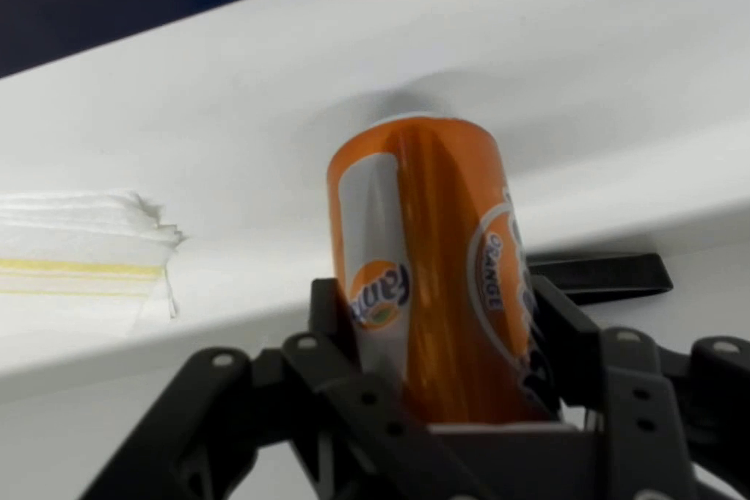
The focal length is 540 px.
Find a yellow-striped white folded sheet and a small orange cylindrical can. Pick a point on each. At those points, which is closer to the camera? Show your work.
Yellow-striped white folded sheet: at (11, 285), depth ≈ 26.0 cm
Small orange cylindrical can: at (436, 233), depth ≈ 13.9 cm
Depths: 13.9 < 26.0
Answer: small orange cylindrical can
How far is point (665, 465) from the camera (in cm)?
7.7
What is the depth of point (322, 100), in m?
0.18
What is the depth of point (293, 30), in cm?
14.8
